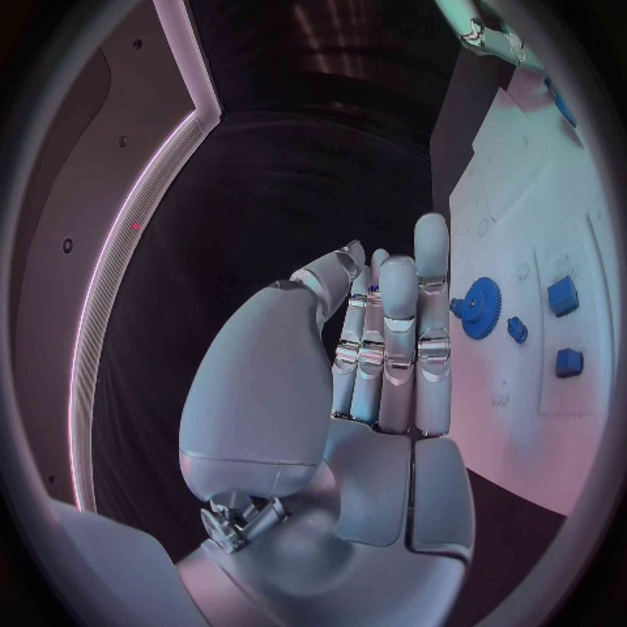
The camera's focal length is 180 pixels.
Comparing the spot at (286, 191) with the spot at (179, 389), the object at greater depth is the spot at (286, 191).
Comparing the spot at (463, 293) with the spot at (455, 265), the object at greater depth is the spot at (455, 265).
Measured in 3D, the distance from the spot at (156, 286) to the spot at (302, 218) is 0.814 metres.
